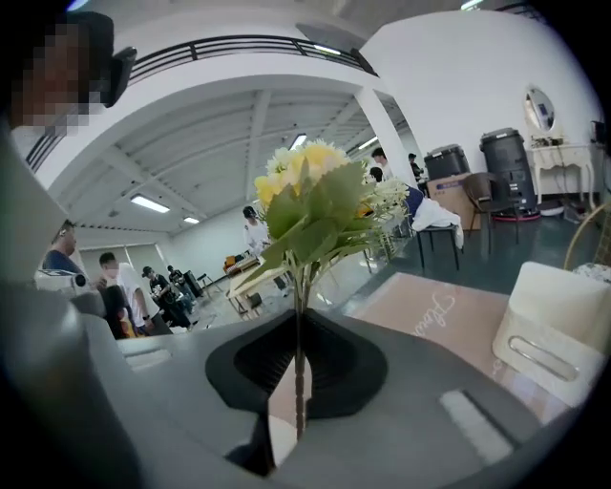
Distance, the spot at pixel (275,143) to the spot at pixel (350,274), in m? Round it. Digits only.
3.12

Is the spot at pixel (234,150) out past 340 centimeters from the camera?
No.

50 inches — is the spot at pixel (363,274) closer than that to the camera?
No.

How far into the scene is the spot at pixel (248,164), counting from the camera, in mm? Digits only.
3142

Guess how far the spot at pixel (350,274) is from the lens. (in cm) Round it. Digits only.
222

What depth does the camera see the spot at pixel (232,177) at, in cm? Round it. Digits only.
354

